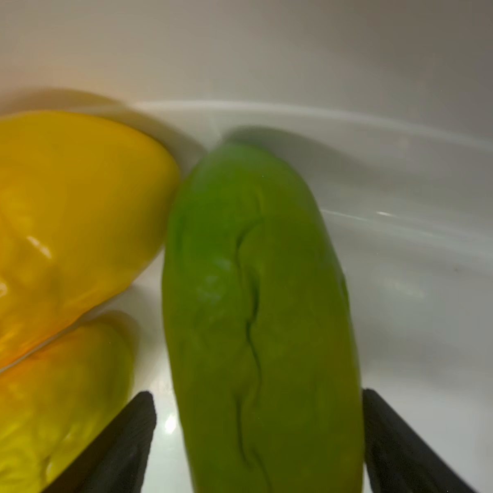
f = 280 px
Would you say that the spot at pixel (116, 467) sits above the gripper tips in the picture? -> No.
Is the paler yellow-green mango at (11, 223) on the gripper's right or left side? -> Confirmed: left.
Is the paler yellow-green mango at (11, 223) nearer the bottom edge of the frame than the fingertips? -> No.
